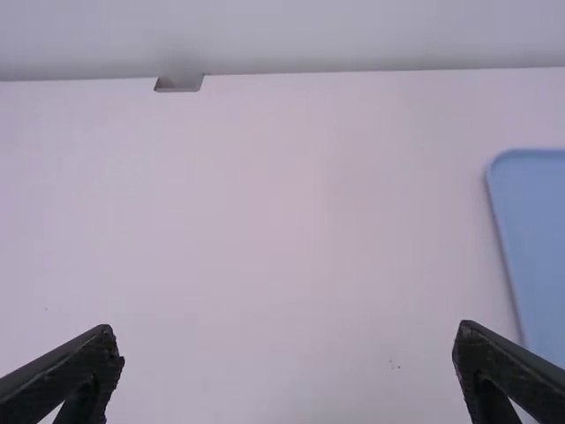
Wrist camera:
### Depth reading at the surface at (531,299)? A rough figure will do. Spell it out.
two hundred seventy-eight millimetres

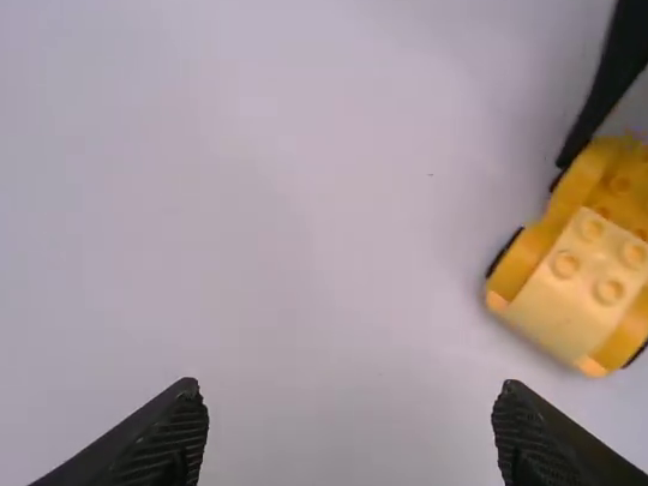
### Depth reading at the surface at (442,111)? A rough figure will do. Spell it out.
two hundred thirty-one millimetres

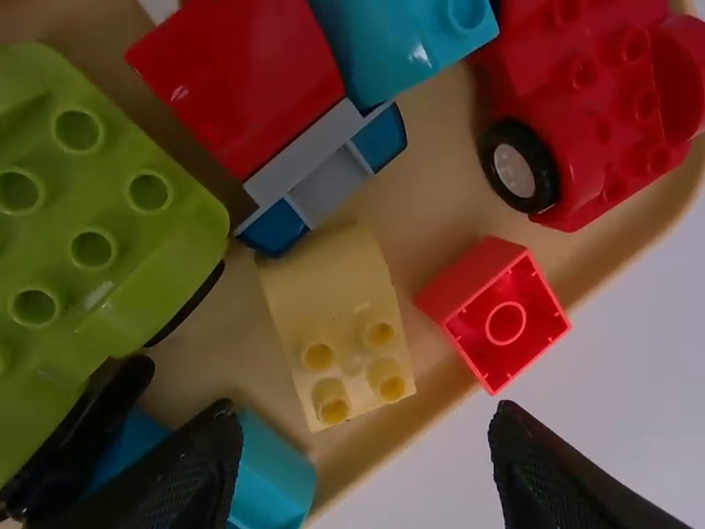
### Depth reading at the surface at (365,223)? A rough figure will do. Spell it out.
one hundred twenty-four millimetres

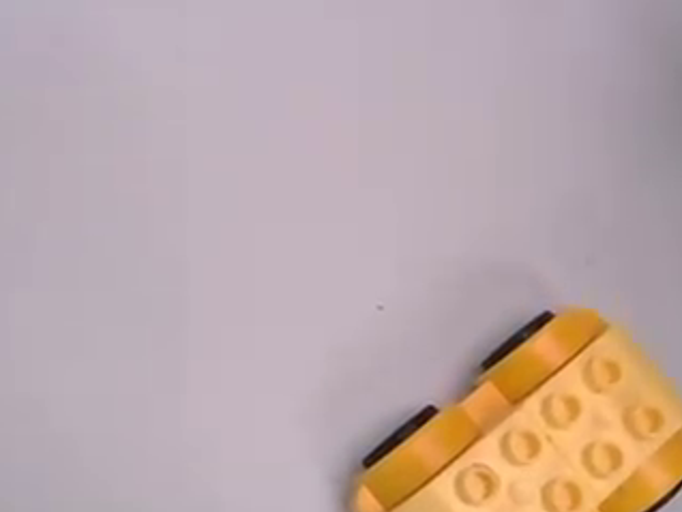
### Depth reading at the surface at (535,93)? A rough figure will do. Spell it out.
three hundred five millimetres

